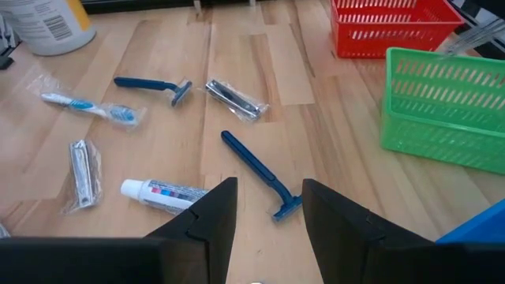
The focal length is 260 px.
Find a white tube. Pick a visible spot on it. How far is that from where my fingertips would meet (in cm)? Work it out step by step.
Where the fingertips would meet: pixel (276, 186), depth ~ 10.9 cm
White tube: pixel (162, 192), depth ~ 21.8 cm
Forward = object depth - fingertip depth = 21.8 - 10.9 = 10.9 cm
Right of the fingertips ~ -8.6 cm
Down from the fingertips ~ 2.3 cm
Total distance = sqrt(forward**2 + right**2 + down**2) = sqrt(10.9**2 + (-8.6)**2 + 2.3**2) = 14.1 cm
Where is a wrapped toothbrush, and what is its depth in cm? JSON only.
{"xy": [87, 106], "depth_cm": 30.9}
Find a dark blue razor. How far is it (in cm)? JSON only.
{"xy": [260, 171], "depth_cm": 23.9}
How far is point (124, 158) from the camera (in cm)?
27.0
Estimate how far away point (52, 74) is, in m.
0.374
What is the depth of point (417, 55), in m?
0.275
